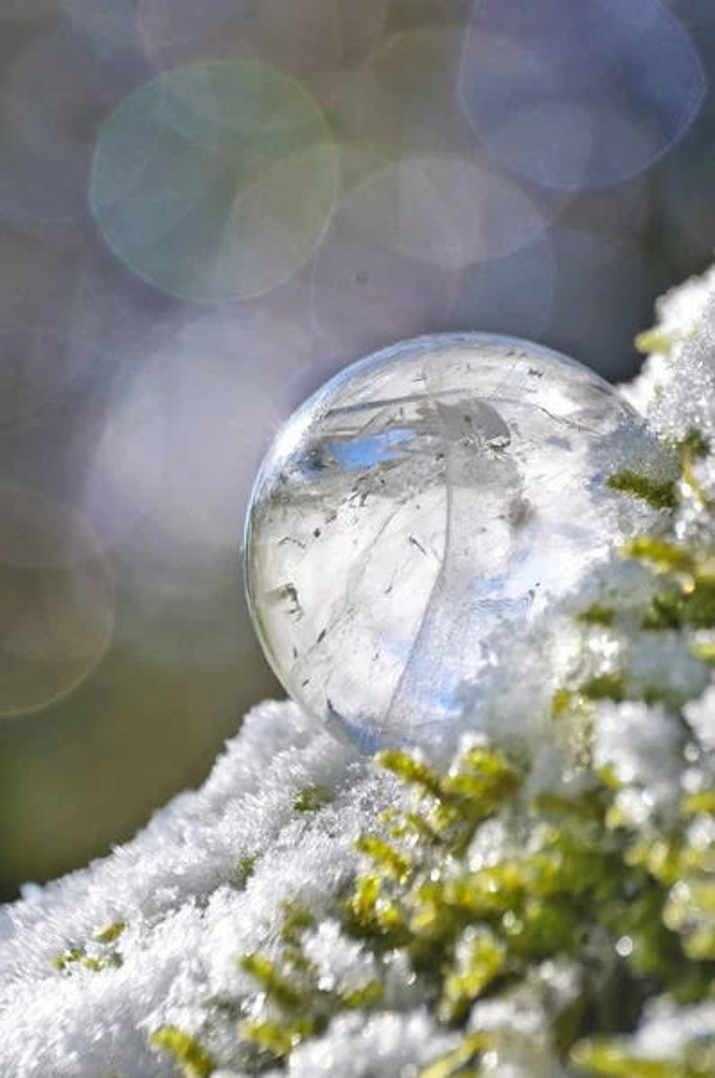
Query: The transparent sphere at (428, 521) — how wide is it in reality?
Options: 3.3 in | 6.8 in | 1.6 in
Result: 1.6 in
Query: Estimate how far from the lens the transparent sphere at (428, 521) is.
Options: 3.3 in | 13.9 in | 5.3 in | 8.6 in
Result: 5.3 in
